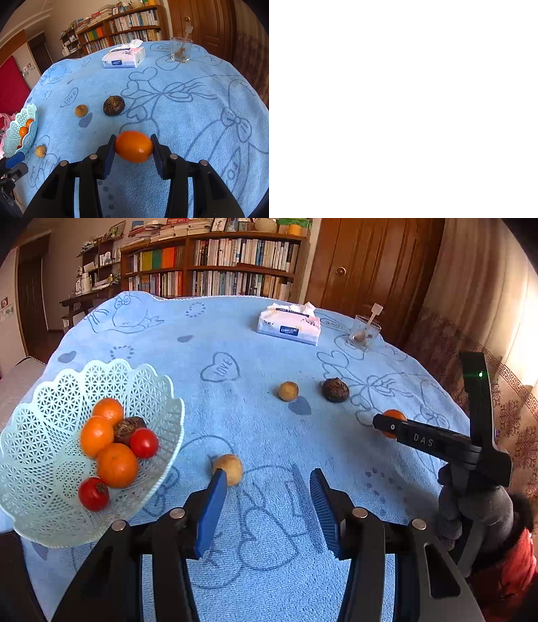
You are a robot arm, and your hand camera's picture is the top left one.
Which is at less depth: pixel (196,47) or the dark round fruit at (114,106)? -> The dark round fruit at (114,106)
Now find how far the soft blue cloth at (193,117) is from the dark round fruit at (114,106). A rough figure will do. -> 131 mm
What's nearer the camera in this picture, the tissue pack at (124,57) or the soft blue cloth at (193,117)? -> The soft blue cloth
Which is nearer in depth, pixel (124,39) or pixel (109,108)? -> Pixel (109,108)
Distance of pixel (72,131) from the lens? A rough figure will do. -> 176 mm
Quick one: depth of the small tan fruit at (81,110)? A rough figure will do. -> 188 mm
